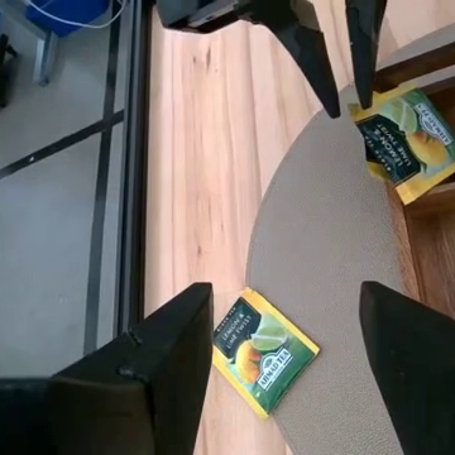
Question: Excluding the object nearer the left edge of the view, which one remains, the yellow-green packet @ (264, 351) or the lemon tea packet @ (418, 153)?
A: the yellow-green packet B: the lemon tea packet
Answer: B

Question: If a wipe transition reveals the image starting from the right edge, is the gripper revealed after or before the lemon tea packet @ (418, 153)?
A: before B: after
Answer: B

